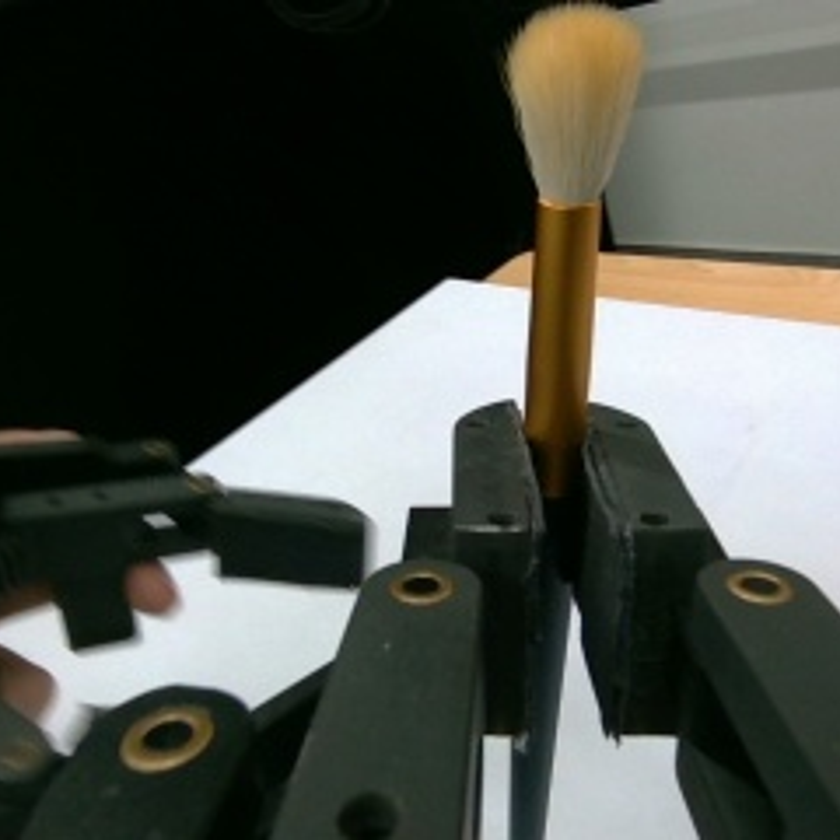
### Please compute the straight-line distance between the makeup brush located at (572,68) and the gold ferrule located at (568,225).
Close to 17 millimetres.

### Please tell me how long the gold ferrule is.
37 millimetres end to end.

